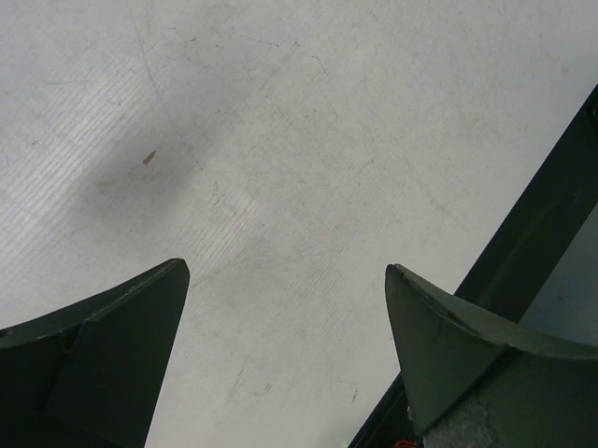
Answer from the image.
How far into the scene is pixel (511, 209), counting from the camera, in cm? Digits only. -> 44.0
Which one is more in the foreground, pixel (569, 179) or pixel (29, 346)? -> pixel (29, 346)
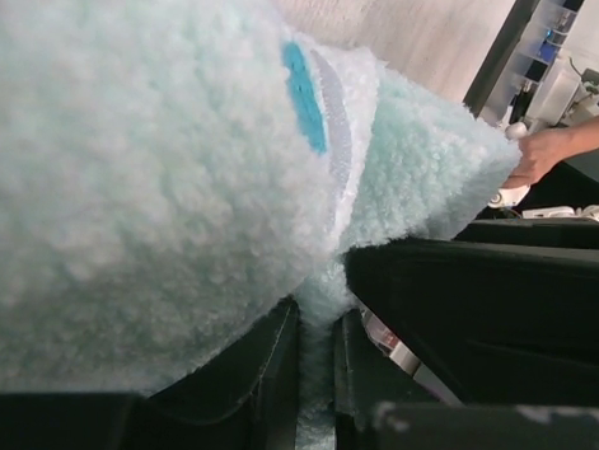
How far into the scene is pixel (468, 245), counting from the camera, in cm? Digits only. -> 12.5
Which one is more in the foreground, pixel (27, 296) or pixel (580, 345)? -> pixel (27, 296)
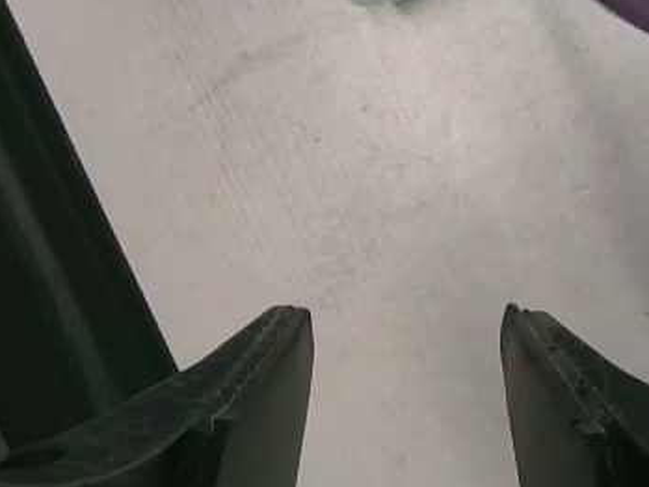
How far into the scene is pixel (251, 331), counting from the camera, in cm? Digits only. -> 12.7
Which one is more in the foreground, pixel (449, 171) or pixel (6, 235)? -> pixel (449, 171)
